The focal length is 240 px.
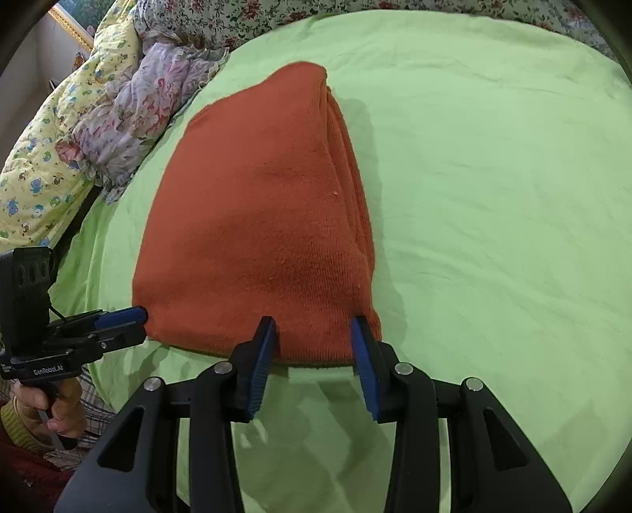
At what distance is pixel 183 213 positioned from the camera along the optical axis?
179 mm

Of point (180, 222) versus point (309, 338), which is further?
point (180, 222)

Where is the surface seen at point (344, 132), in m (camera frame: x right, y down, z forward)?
(0.024, -0.102, 0.177)

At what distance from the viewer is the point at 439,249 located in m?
0.13

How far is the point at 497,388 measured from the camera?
92 mm

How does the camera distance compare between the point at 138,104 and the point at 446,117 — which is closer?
the point at 446,117

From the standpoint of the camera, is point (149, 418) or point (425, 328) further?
point (425, 328)

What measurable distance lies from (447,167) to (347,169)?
7.5 centimetres

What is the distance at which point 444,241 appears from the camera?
0.13 m

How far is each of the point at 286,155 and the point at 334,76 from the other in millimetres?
185

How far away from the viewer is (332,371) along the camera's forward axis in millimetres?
132

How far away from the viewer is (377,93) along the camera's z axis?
0.651 feet

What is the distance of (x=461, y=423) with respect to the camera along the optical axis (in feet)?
0.18

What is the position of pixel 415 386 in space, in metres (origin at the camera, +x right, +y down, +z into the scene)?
(0.032, 0.041, 0.065)

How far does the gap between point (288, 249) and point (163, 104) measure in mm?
513

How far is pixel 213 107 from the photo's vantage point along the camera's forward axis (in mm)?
255

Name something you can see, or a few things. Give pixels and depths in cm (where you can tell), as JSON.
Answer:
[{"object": "yellow printed quilt", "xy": [40, 166]}, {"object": "garment", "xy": [257, 221], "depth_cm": 13.8}]

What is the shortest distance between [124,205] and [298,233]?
1.468 feet
